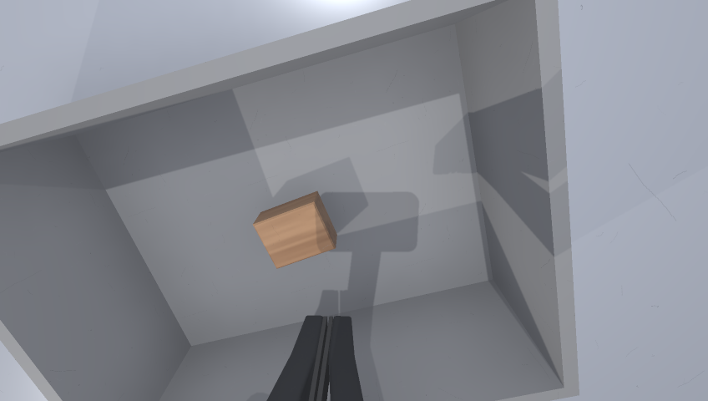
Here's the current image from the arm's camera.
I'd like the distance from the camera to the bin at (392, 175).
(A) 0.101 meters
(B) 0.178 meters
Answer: B
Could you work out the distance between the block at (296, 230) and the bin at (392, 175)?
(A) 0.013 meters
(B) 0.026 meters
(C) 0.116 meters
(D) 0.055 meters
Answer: D
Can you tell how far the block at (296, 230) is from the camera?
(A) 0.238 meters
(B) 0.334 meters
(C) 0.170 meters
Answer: C
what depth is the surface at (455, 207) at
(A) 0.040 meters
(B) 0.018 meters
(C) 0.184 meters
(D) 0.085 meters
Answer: C
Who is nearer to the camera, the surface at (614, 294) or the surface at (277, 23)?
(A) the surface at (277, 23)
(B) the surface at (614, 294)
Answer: A
